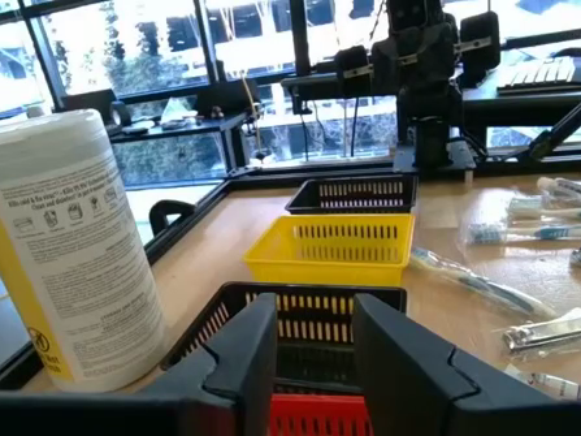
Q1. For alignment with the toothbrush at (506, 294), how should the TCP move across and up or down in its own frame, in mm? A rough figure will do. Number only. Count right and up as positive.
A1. +194, -118

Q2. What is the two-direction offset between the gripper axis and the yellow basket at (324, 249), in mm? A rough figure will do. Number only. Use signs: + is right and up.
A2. +45, -118

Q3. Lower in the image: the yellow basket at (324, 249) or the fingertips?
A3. the fingertips

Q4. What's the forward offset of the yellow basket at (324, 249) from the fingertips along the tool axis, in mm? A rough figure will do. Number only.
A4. 346

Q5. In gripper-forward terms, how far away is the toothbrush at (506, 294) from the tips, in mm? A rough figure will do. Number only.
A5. 235

